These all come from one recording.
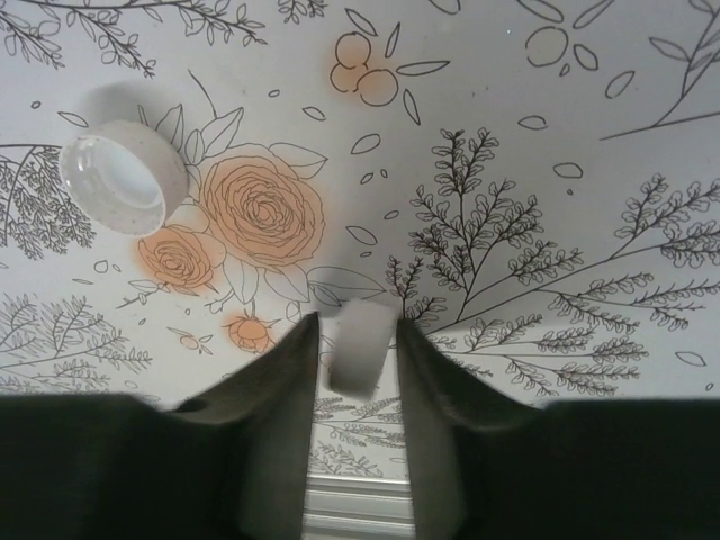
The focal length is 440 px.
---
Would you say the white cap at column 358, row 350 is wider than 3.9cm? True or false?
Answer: false
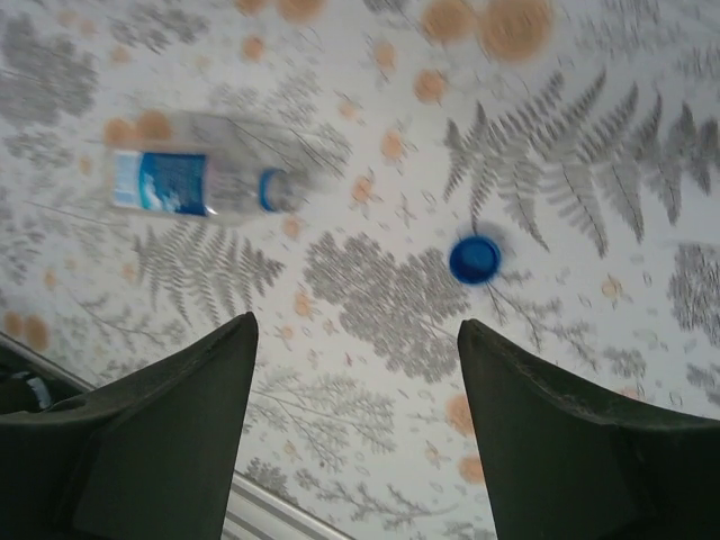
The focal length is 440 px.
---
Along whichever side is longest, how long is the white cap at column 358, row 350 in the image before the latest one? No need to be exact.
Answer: 3cm
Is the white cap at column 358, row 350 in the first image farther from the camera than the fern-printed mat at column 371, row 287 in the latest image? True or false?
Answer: false
